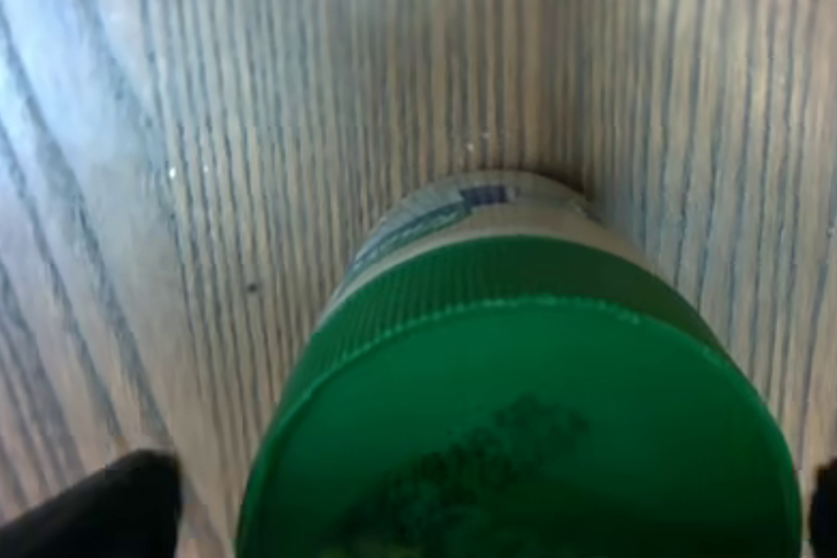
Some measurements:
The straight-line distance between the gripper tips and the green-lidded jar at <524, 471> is 2.8 centimeters.
